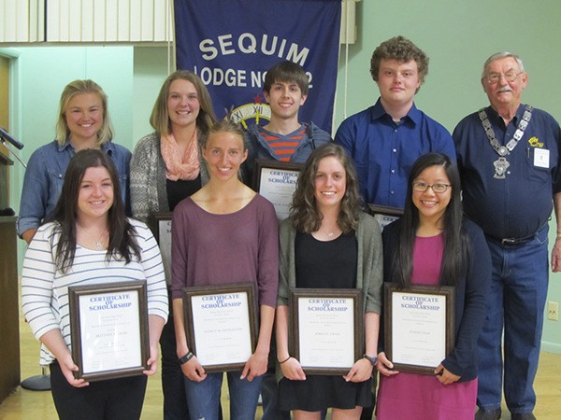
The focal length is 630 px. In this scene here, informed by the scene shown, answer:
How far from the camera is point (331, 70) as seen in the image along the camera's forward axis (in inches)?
177

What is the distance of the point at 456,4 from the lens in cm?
482

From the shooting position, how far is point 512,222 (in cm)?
305

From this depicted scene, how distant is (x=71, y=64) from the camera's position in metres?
7.39

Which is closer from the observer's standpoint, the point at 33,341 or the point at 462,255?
the point at 462,255

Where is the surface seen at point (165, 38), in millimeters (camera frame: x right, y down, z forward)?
(-1010, -1512, 5578)

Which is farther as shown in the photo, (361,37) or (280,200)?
(361,37)

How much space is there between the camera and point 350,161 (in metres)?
2.45

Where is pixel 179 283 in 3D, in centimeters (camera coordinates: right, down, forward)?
(-38, 28, 240)

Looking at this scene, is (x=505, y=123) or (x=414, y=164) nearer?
(x=414, y=164)

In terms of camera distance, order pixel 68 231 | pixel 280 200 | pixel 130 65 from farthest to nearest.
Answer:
pixel 130 65
pixel 280 200
pixel 68 231

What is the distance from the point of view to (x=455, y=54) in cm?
486

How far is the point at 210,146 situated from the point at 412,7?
3.11 meters

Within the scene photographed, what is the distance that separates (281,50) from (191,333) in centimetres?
271

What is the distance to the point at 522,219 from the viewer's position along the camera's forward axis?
304cm

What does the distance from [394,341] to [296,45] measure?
8.91ft

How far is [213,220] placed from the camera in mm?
2389

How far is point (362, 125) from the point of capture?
2.83 m

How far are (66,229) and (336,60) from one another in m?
2.82

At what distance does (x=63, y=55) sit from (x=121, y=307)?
600cm

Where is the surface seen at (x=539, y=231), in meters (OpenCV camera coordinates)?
(1.29, 0.10, 3.15)

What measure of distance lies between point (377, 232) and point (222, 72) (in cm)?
241

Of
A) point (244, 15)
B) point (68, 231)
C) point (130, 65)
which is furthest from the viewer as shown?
point (130, 65)
